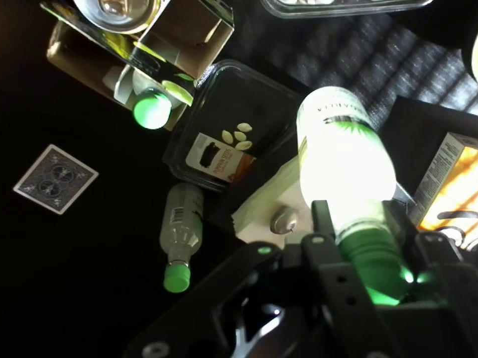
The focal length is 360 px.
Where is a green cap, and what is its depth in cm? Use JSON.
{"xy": [177, 271], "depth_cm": 38.5}
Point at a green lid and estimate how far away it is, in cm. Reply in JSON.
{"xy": [369, 250], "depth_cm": 13.0}
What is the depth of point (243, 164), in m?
0.51
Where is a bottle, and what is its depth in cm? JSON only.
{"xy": [181, 230], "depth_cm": 43.7}
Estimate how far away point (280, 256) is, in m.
0.12
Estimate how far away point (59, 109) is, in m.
0.43
